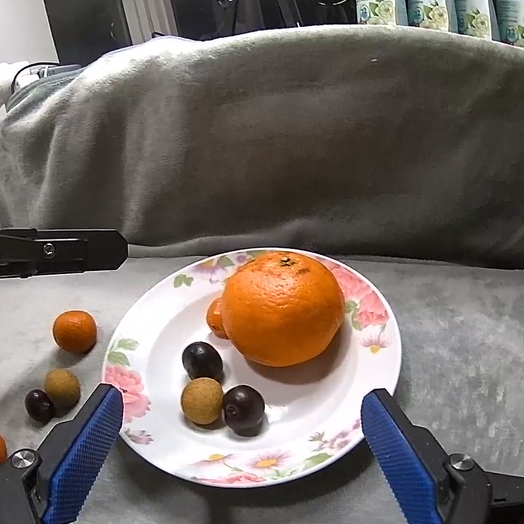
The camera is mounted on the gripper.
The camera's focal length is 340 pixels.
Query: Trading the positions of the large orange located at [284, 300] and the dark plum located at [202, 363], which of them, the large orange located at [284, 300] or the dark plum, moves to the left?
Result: the large orange
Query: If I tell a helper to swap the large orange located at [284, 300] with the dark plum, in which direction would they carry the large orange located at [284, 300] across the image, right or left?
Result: left
